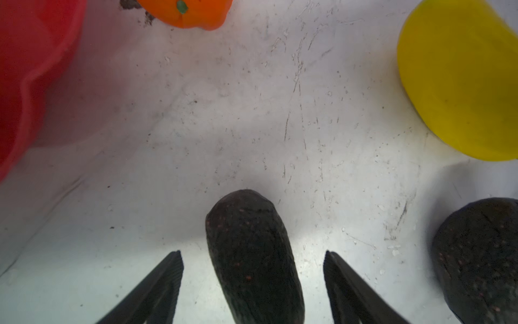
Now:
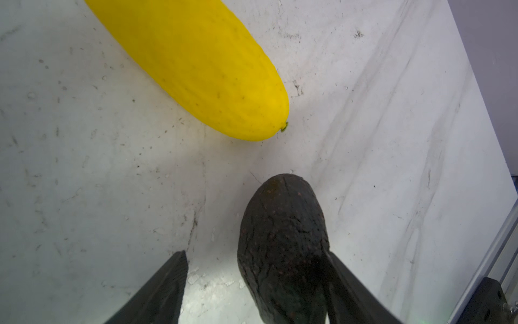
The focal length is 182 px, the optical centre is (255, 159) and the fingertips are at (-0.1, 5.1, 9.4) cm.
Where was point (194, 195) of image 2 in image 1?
[408, 188]
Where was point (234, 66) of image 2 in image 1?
out of view
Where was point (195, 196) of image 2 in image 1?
[409, 190]
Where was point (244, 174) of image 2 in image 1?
[447, 184]
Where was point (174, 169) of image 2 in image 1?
[399, 164]
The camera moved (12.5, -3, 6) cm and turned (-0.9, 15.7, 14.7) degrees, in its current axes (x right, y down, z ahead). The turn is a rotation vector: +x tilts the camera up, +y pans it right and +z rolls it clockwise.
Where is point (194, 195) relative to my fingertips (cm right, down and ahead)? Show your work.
Match in image 1: (408, 188)
Lens distortion: small
With the camera's turn undone = (408, 188) rotated by (0.9, -15.7, -14.7) degrees = (339, 153)
Shift in x = 339 - 194 = 145 px
Pixels from centre = 339 - 255 = 84 px
Depth = (focal length · move right - pixels from centre · move ahead) / shift = (182 · 12.5 - 84 · 6) / 145 = (2275 - 504) / 145 = 1771 / 145 = 12.2 cm
Right of the camera ≈ -4.1 cm
Down from the camera ≈ 2.2 cm
Offset = (right, down, depth) - fingertips = (-4.1, 2.2, 12.2) - (-0.1, 5.1, 9.4) = (-4.0, -2.9, 2.8) cm
Is that point where the fingertips would close? no
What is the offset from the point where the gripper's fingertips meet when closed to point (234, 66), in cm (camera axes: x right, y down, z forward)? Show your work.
Match in image 1: out of view, so can't triangulate
Estimated depth ≈ 8.4 cm
Right of the camera ≈ -1.0 cm
Down from the camera ≈ -4.0 cm
Offset = (right, down, depth) - fingertips = (-1.0, -4.0, 8.4) - (-0.1, 5.1, 9.4) = (-0.9, -9.1, -1.0) cm
Is that point where the fingertips would close? no
